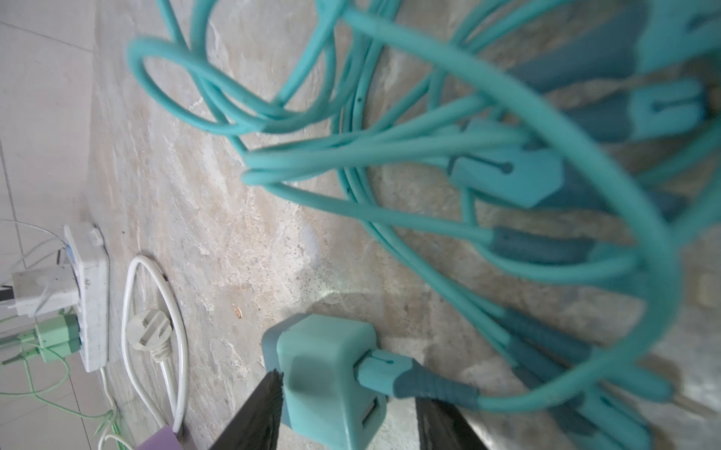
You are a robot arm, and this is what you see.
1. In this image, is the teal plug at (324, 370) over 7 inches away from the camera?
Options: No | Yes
No
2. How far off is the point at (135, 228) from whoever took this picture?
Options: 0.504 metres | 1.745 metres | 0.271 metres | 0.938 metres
0.271 metres
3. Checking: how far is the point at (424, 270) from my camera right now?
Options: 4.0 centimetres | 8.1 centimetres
8.1 centimetres
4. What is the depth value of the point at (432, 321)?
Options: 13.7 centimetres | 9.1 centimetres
9.1 centimetres
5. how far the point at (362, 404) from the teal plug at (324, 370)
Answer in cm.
2.0 centimetres
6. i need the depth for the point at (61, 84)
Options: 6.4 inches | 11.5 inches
11.5 inches
